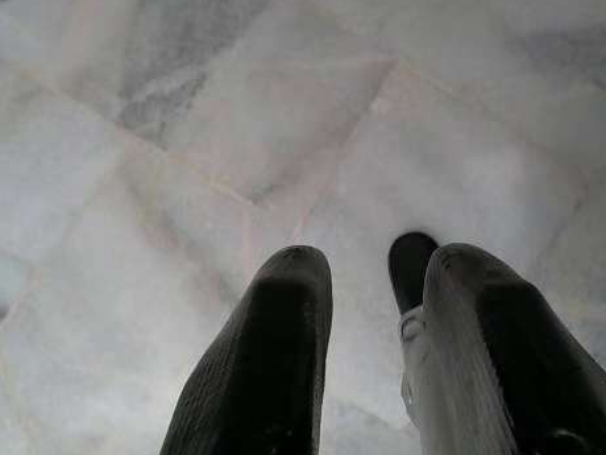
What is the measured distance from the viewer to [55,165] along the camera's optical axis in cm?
75.1

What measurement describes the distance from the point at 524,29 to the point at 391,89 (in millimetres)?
173

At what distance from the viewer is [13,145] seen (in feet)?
2.508

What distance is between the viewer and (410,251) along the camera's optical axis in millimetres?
635

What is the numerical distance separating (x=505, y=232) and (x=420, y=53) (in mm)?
242

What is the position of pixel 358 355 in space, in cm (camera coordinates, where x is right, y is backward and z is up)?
(7.0, -66.3, -15.9)

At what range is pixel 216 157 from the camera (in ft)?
2.303

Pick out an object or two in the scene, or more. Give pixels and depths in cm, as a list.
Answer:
- pale tiled floor [179,108]: 71.3 cm

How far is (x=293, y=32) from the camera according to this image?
2.233 ft

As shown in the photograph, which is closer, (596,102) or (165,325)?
(596,102)

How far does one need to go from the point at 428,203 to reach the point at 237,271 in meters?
0.257

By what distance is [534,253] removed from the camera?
0.622m

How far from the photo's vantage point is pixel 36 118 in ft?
2.484

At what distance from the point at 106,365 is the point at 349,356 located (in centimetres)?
33.1

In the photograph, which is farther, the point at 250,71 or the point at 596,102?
the point at 250,71

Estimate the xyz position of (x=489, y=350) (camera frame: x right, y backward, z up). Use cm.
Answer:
(2.3, -6.5, -1.5)

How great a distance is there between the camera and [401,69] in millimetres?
653
